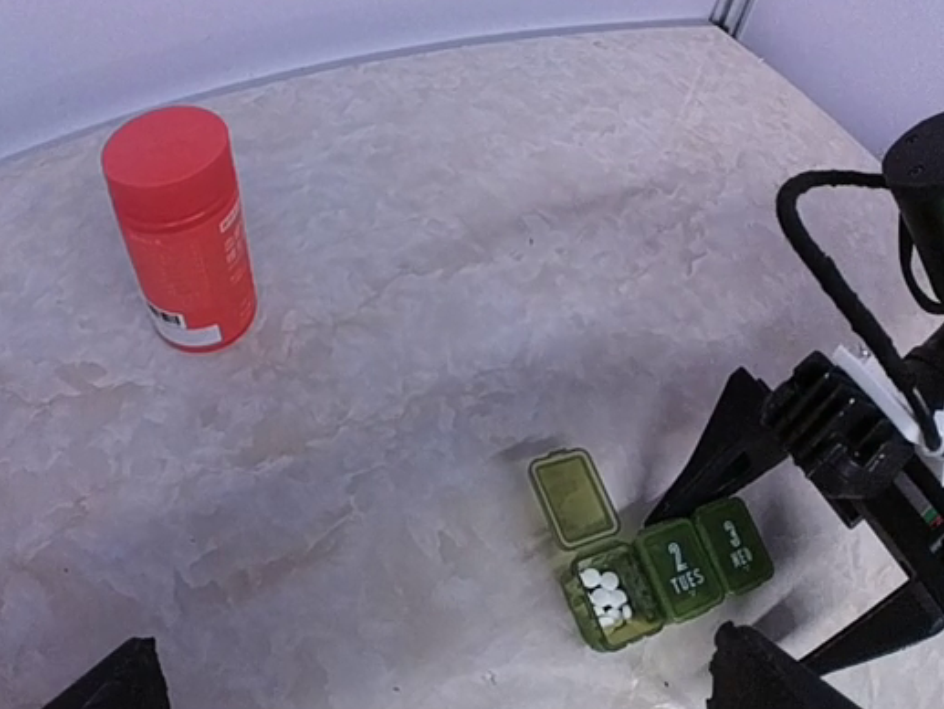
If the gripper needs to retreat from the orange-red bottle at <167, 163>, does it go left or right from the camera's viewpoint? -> right
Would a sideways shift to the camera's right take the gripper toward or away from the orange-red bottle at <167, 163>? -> away from
